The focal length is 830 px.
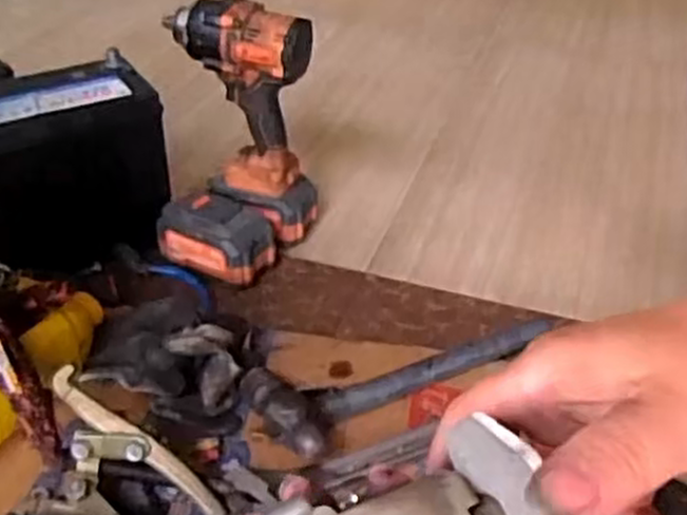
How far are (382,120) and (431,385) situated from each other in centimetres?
61.2

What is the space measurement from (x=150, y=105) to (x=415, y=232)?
1.188 feet

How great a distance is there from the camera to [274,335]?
0.890 m

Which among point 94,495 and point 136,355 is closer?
point 94,495

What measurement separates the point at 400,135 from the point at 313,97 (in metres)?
0.167

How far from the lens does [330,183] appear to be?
44.90 inches

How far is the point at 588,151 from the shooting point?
4.169 ft

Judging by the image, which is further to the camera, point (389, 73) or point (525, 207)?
point (389, 73)

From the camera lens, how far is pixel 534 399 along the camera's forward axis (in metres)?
0.280

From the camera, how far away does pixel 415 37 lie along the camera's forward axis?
1614mm

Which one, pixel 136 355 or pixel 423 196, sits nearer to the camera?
pixel 136 355

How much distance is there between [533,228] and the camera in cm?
109.4

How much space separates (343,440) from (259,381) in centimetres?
9.6

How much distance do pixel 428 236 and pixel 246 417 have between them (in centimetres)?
37.8

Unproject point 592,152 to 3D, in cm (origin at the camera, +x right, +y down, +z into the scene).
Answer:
(37.7, -15.9, 126.6)

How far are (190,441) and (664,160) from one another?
847 millimetres

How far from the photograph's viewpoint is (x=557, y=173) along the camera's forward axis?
3.966 feet

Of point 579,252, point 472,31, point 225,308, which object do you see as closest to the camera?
point 225,308

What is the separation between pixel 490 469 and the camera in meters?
0.263

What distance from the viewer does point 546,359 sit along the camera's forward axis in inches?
10.92

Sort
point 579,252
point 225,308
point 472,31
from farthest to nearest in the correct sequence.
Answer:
point 472,31 → point 579,252 → point 225,308

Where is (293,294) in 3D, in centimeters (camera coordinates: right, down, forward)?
(-5.7, 4.3, 95.4)

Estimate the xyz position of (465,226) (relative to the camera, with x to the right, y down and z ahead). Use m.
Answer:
(0.159, -0.040, 1.082)
